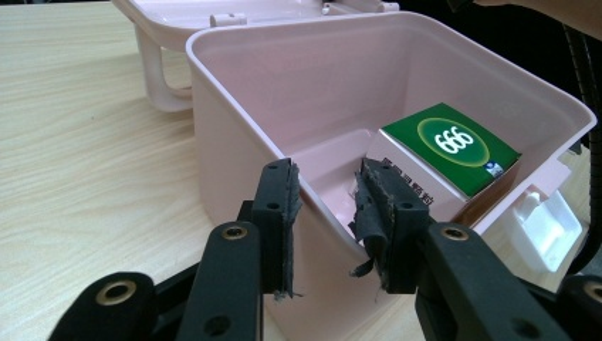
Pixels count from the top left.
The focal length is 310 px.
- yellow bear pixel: not in frame
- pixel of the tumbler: no tumbler in view
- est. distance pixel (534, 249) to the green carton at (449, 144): 9.8 cm
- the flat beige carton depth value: no flat beige carton visible
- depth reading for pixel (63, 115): 27.3 cm
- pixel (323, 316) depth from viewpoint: 12.1 cm
